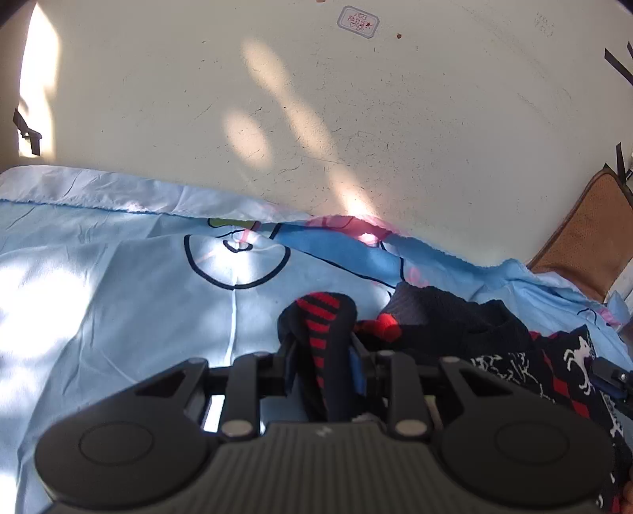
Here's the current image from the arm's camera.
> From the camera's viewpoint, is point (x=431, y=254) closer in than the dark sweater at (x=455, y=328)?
no
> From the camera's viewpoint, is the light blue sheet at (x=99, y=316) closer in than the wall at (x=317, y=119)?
yes
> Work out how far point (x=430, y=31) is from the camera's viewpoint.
19.0 centimeters
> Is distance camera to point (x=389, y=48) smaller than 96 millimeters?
no
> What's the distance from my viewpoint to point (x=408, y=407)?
6.6 centimeters
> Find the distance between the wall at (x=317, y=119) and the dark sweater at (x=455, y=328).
21.4 centimeters
